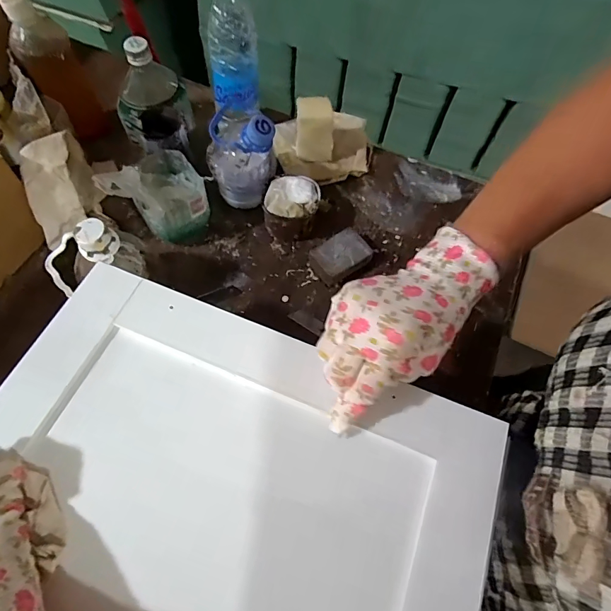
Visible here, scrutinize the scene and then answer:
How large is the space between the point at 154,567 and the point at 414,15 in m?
1.077

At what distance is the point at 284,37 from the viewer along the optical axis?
999 mm

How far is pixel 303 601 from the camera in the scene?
0.794 feet

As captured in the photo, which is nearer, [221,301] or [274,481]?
[274,481]

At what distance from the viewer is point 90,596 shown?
23.5cm

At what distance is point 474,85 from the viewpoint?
97.6 centimetres

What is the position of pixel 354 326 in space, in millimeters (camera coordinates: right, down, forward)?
(32, 14, 257)

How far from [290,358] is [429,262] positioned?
0.126m

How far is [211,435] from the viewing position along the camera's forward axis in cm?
28.3

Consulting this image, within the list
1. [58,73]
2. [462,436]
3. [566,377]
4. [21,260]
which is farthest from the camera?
[58,73]

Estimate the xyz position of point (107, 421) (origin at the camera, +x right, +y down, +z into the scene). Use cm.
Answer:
(-14.4, 8.5, 28.3)

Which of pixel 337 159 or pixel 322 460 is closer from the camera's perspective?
pixel 322 460

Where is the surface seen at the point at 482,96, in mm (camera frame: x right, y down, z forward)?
(439, -518, 1001)

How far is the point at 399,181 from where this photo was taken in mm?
589

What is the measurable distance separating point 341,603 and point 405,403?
0.135 meters

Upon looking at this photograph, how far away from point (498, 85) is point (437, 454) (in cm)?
100.0

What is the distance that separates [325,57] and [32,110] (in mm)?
779

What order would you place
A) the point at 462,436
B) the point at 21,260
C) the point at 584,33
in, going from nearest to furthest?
the point at 462,436 < the point at 21,260 < the point at 584,33

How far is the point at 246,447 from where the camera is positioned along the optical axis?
0.282 metres

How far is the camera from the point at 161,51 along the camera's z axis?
4.563ft

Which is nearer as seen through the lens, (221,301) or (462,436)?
(462,436)

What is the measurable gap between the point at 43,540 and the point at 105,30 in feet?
4.058

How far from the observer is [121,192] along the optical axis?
43.3cm
